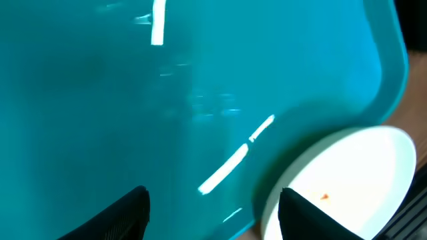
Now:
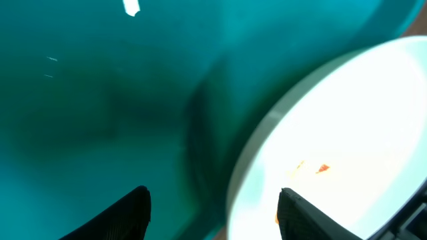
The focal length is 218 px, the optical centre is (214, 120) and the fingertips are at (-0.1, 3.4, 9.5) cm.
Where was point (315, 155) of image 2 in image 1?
[322, 186]
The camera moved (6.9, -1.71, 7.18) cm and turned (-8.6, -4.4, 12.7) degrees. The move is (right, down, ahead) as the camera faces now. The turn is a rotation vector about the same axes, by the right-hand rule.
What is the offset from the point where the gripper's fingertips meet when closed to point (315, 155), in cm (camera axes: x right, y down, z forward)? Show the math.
In image 1: (322, 186)
Lens distortion: small
Corrected for the turn = (322, 186) rotated by (8.6, 4.4, -12.7) degrees = (349, 127)
Shift in x = 349 − 315 = 34 px
Pixels from centre = 349 − 214 = 135 px
Depth = (focal length × move right − pixels from centre × move ahead) ÷ shift = (218 × 6.9 − 135 × 7.18) ÷ 34 = (1504.2 − 969.3) ÷ 34 = 534.9 ÷ 34 = 15.7 cm
Right of the camera = (x − centre x) × depth ÷ focal length = (315 − 214) × 15.7 ÷ 218 = 7.3 cm
Down from the camera = (y − centre y) × depth ÷ focal length = (155 − 120) × 15.7 ÷ 218 = 2.5 cm
From the fingertips = (right, down, depth) − fingertips = (7.3, 2.5, 15.7) − (-0.1, 3.4, 9.5) = (7.4, -0.9, 6.2) cm
Would the fingertips close on that exact spot? no
